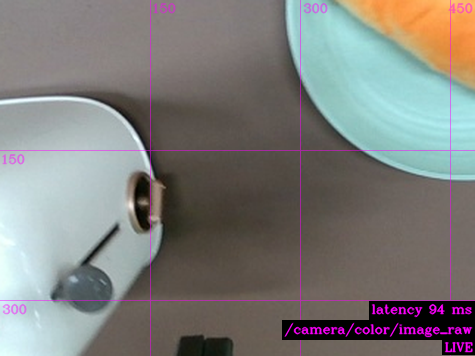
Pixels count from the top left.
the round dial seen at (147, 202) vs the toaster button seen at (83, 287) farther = The round dial
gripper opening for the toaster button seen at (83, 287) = 23 millimetres
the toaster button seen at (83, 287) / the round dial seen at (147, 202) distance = 108 millimetres
